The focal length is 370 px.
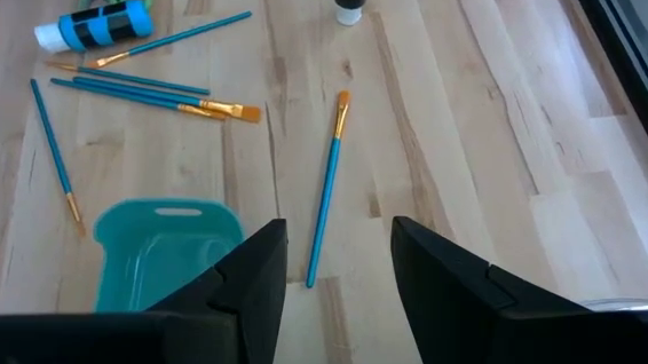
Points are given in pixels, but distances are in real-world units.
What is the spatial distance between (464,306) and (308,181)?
0.870ft

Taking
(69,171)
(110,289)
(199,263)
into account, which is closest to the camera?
(110,289)

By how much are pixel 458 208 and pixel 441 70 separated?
145 mm

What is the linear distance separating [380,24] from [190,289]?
386 mm

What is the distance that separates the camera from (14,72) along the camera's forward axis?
347mm

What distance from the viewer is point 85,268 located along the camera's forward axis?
0.292 metres

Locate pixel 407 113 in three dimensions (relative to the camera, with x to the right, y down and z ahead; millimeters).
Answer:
(79, -65, 358)

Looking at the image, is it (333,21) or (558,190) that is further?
(333,21)

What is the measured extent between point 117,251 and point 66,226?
73mm

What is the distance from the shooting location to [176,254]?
0.295 m

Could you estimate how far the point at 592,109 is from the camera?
0.372 metres

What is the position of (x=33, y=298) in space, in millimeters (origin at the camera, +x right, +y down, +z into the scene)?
(-226, 90, 282)

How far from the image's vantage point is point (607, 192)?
0.342m

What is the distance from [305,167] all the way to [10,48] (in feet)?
1.049

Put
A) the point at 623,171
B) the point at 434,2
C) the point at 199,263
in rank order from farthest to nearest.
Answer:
the point at 434,2 > the point at 623,171 > the point at 199,263

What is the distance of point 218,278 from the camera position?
2.75 inches

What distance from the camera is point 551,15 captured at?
411mm

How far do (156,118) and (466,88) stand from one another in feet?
0.987

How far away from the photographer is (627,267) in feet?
1.049

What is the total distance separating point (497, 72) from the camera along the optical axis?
1.251ft

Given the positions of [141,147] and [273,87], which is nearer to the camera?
[141,147]

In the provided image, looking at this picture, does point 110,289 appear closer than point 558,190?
Yes

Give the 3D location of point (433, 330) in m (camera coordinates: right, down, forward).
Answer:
(0.023, 0.032, 0.081)
